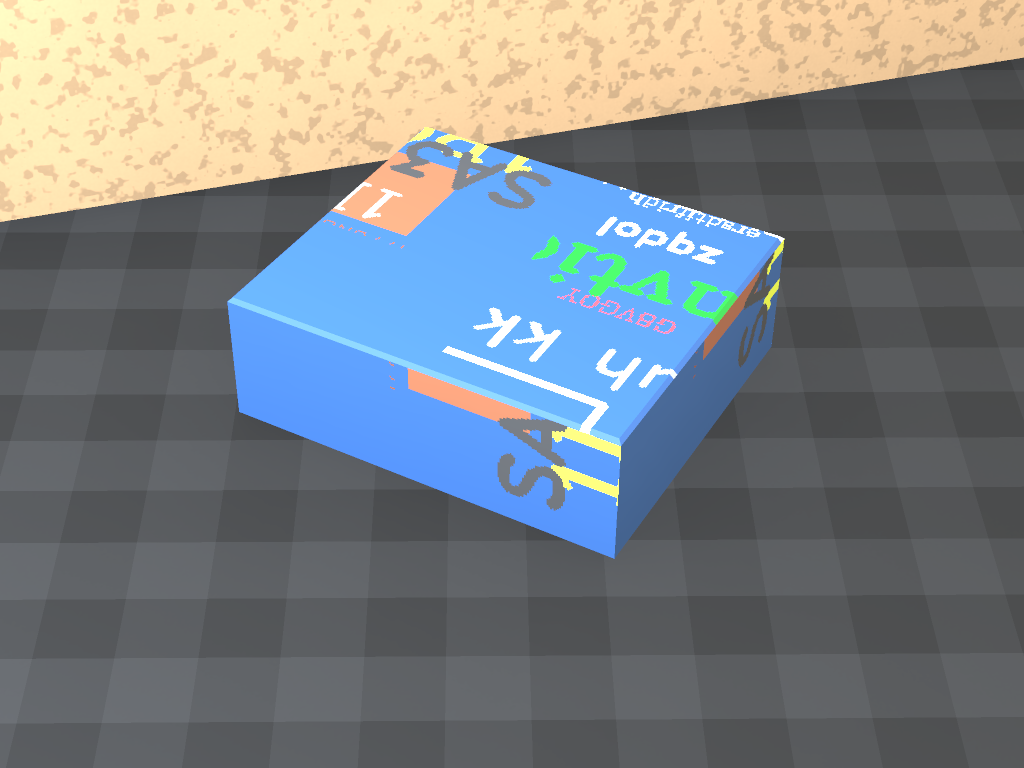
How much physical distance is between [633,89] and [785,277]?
0.068 meters

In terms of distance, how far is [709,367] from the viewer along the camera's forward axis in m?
0.359

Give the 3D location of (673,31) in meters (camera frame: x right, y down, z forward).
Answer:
(0.038, -0.082, 0.446)

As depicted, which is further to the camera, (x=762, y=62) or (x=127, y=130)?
(x=762, y=62)

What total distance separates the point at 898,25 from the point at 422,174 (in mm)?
141

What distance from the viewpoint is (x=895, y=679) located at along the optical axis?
324 mm

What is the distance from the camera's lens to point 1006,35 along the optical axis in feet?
1.564

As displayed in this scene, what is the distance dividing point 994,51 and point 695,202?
0.100m

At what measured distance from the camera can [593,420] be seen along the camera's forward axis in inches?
13.05

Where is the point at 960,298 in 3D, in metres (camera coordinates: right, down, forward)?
(0.096, -0.018, 0.408)

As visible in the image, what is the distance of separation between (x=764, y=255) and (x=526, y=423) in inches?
2.59

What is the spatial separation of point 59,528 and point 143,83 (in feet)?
0.362

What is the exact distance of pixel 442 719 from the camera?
31.6cm

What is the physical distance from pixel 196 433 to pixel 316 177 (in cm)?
9.2

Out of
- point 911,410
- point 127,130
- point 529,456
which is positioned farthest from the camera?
point 127,130

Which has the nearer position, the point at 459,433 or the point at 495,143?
the point at 459,433

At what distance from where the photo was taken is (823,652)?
0.329 meters

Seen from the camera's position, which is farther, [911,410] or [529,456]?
[911,410]

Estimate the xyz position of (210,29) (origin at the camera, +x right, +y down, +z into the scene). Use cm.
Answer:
(-6.5, -7.6, 40.9)

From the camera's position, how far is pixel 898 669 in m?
0.326

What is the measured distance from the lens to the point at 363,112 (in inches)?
17.08

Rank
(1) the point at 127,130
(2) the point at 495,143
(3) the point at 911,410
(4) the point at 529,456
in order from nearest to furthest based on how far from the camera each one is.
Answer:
(4) the point at 529,456 → (3) the point at 911,410 → (1) the point at 127,130 → (2) the point at 495,143

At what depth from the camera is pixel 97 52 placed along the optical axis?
40.5 centimetres
